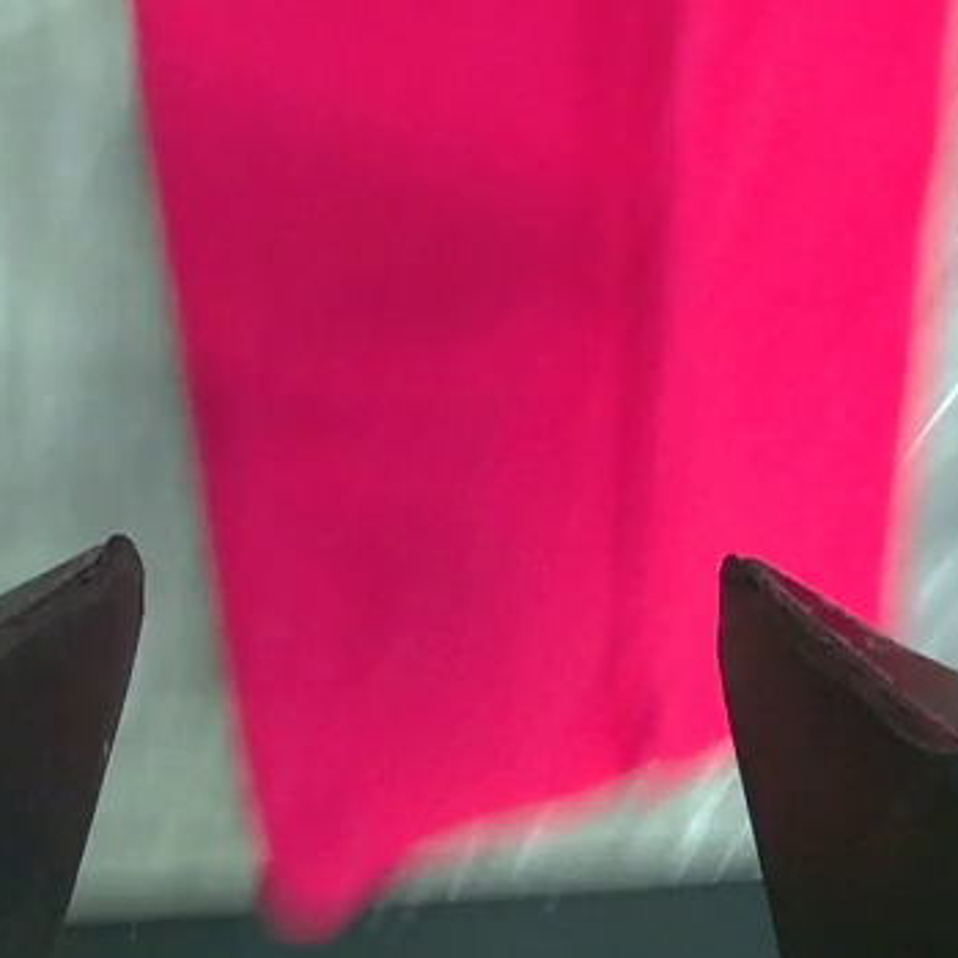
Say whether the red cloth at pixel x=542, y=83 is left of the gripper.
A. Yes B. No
B.
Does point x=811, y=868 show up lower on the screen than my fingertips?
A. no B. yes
B.
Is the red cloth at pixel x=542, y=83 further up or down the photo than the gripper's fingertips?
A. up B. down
A.
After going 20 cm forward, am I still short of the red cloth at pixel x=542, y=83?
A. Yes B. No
B.
